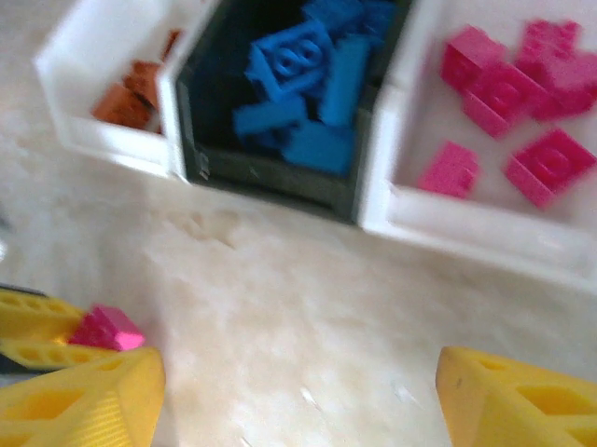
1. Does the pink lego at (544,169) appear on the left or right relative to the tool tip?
Right.
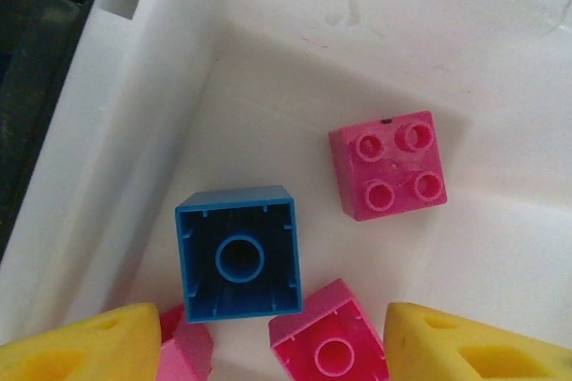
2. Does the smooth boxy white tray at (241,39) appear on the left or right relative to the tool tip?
Left.
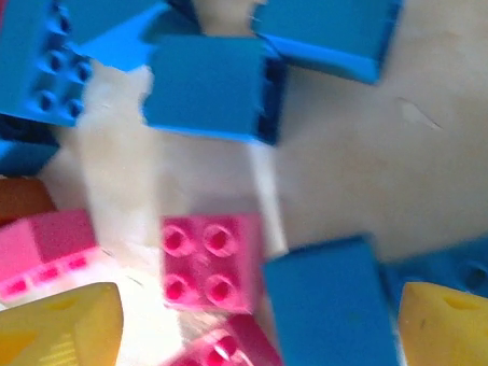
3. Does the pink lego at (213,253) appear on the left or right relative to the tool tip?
Left.
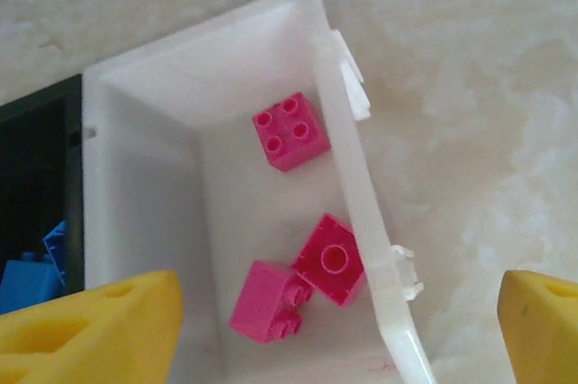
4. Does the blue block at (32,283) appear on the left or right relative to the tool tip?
Left.
